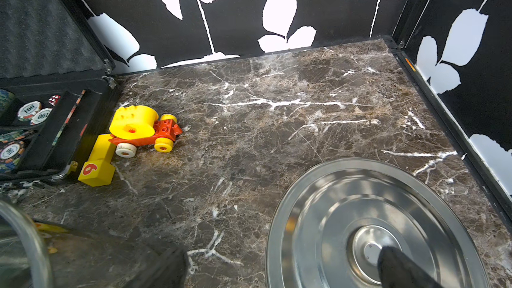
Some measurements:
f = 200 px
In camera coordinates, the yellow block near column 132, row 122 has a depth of 30 centimetres.
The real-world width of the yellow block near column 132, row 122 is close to 6 centimetres.
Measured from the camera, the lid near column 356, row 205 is 27 centimetres away.
